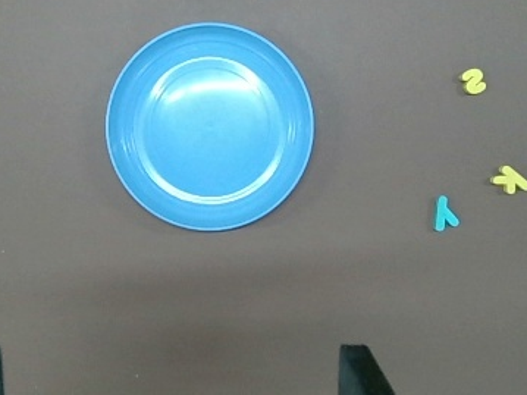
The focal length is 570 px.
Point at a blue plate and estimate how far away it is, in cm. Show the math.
Pixel: (209, 115)
Edges: (106, 127), (313, 127)
Size in pixels = 313 − 106 = 207 px
Physical size ≈ 19.7 cm
Depth = focal length × physical size ÷ size in pixels = 570 × 19.7 ÷ 207 = 54.2 cm
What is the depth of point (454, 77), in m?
0.558
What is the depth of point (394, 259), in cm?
56.1
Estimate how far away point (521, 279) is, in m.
0.556
